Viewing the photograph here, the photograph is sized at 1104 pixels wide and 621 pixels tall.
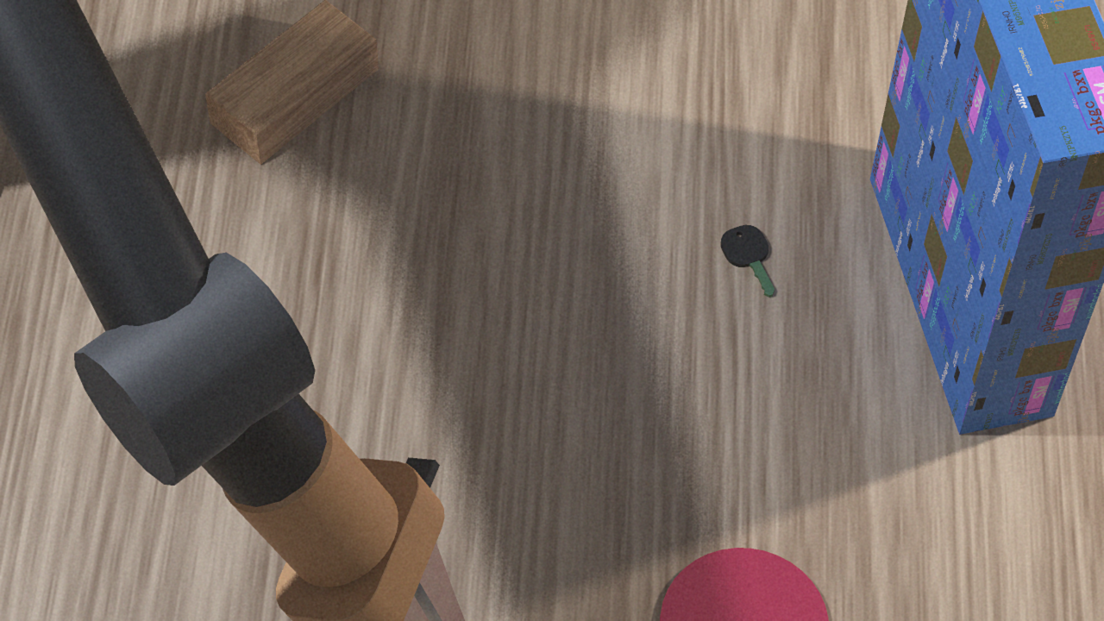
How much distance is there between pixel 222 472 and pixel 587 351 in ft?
1.565

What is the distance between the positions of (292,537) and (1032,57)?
0.470 metres

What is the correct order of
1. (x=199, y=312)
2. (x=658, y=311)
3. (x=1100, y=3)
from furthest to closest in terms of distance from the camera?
(x=1100, y=3) > (x=658, y=311) > (x=199, y=312)

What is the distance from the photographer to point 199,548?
147.3 cm

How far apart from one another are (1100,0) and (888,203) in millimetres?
242

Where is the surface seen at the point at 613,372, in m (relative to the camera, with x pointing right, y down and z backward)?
(0.038, 0.038, -1.540)

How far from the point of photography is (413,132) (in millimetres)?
1634

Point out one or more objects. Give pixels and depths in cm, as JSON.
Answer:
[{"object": "key", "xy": [748, 252], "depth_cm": 158.4}]

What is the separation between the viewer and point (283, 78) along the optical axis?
5.289 ft

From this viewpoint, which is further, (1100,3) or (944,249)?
(1100,3)

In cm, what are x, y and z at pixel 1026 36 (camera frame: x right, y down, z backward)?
(24.9, -14.3, -132.3)

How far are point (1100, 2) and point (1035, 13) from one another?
1.274 feet

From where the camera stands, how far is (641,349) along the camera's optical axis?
1549mm

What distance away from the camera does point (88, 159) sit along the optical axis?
106.2 cm

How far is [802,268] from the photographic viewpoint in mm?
1582

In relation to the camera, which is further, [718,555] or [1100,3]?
[1100,3]

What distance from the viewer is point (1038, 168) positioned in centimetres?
129.1

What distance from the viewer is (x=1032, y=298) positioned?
1.398 metres
